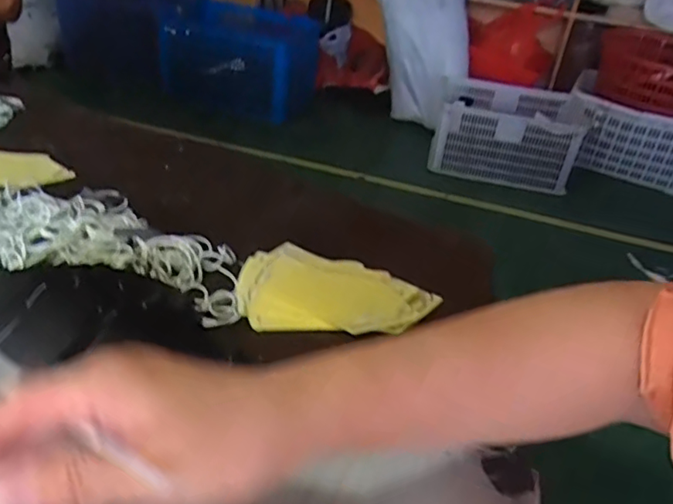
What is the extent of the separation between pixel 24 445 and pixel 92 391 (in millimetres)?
29

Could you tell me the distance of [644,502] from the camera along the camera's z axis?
1.08 m

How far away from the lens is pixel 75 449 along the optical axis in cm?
21.6

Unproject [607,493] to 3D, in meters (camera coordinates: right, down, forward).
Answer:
(0.515, 0.459, 1.088)

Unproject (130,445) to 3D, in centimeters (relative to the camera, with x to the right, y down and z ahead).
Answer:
(-7.7, 7.2, 21.5)

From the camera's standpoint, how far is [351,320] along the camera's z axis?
0.46 m

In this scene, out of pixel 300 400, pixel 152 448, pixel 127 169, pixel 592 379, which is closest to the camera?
pixel 152 448

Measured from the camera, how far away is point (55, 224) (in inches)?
20.27

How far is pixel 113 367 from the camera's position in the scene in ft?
0.75

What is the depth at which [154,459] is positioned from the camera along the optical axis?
0.21 meters

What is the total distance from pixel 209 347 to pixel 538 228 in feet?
7.94

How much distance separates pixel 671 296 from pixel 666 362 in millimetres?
37

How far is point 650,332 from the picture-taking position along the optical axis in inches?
12.08

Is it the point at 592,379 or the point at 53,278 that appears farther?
the point at 53,278

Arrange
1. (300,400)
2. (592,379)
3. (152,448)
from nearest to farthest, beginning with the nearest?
(152,448), (300,400), (592,379)

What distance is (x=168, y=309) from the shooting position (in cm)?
42.4

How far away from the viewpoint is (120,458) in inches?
8.40

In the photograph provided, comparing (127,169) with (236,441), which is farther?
(127,169)

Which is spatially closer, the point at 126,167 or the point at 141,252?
the point at 141,252

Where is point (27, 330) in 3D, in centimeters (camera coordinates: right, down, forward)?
(-19.1, 4.9, 35.8)

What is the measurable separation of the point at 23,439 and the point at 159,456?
0.05m

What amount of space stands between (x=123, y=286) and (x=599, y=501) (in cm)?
104.1

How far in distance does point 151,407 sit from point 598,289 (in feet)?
0.86
